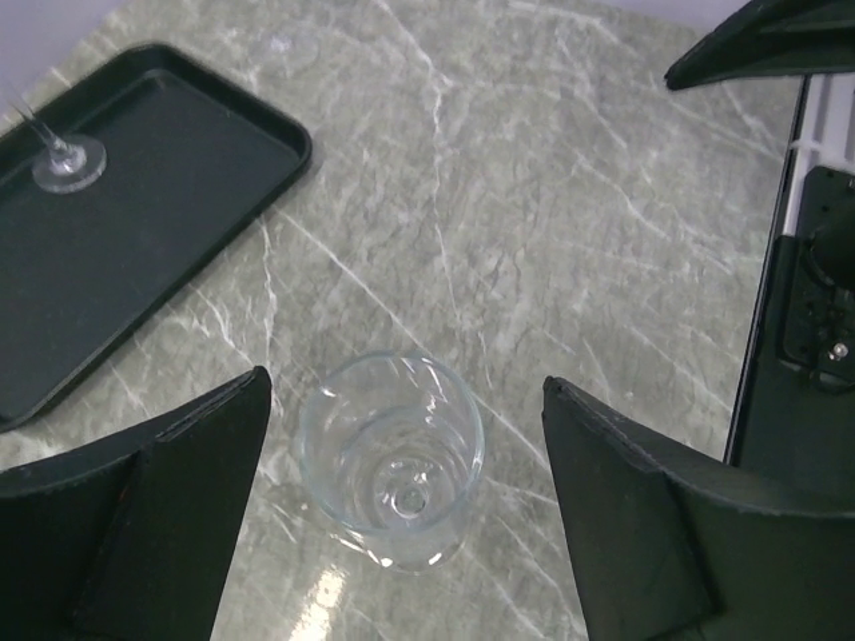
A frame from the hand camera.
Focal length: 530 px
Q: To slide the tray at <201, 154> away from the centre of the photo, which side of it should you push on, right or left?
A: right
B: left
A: A
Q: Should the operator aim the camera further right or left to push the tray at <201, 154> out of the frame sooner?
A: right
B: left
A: A
